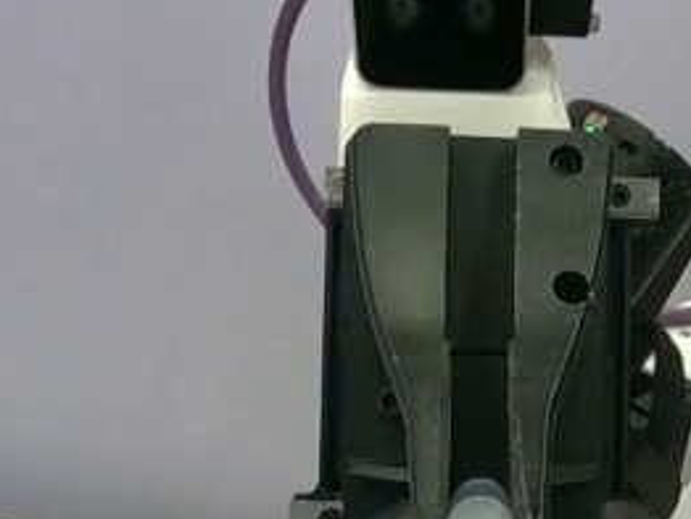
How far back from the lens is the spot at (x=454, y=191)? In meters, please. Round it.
Close to 0.24 meters.
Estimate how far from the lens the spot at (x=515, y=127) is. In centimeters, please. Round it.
25 centimeters or so.
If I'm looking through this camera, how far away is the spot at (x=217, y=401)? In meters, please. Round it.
0.79 meters or so.
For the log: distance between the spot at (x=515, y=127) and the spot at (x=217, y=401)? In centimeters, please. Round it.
Straight line: 57 centimeters.
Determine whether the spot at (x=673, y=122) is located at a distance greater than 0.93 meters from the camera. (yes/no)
no
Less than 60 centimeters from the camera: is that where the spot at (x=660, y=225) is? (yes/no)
yes
